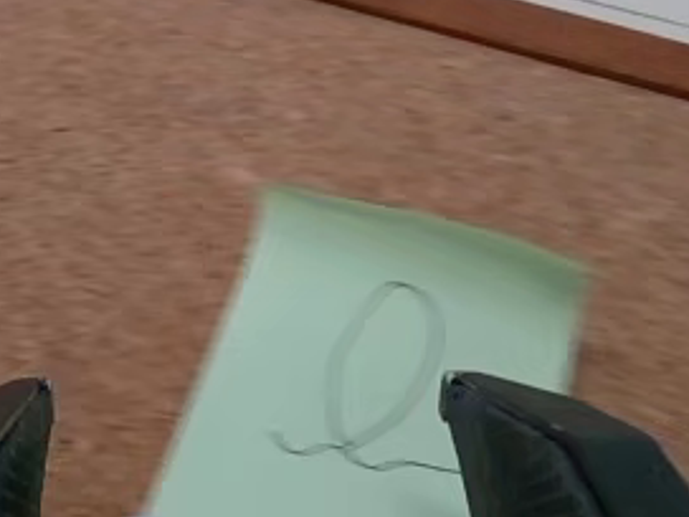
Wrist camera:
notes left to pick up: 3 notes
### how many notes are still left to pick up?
there are 3 notes left to pick up.

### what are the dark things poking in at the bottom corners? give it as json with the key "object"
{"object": "gripper fingers"}

### What's the distance from my viewpoint to the green note at (391, 447)? Answer in a sentence.
It's roughly 14 cm from the lens.

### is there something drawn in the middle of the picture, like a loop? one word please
yes

### Can you tell how far pixel (62, 480) is from the camera? Tell me briefly.
13 cm or so.

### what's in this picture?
a pale green sticky note with a looped line drawn on it sits on a brown speckled surface, with dark gripper fingers at the bottom edges and a reddish-brown strip at the top right.

### From the camera's point of view, is pixel (376, 457) more than 40 cm away?
No

### Are the camera and pixel (366, 264) more than 22 cm apart?
No

